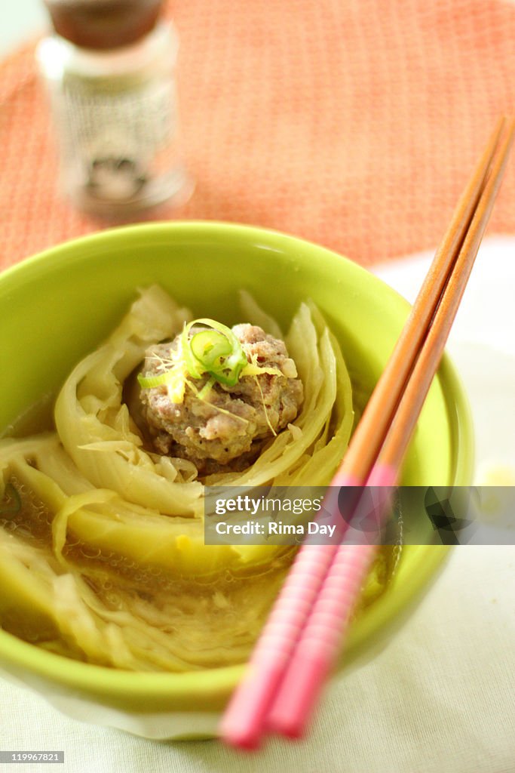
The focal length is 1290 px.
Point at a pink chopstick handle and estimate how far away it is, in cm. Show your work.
Pixel: (279, 638)
Opposite edges: (232, 744), (348, 475)
Size in pixels = sqrt((348 - 232)^2 + (744 - 475)^2) = 293 px
Real size: about 6.6 cm
Distance = focal length * real size / size in pixels = 1290 * 6.6 / 293 = 29.1 cm
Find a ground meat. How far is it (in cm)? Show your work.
Pixel: (224, 408)
Opposite edges: (150, 435), (296, 378)
Size in pixels = sqrt((296 - 150)^2 + (435 - 378)^2) = 157 px
Real size: about 4.8 cm
Distance = focal length * real size / size in pixels = 1290 * 4.8 / 157 = 39.4 cm
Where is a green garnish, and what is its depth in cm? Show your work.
Pixel: (205, 361)
Opposite edges: (137, 380), (278, 368)
Size in pixels = sqrt((278 - 137)^2 + (380 - 368)^2) = 142 px
Real size: about 4.2 cm
Distance = focal length * real size / size in pixels = 1290 * 4.2 / 142 = 38.2 cm
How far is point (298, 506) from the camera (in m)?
0.386
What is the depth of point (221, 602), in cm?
37.9
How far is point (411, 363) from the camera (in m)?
0.361
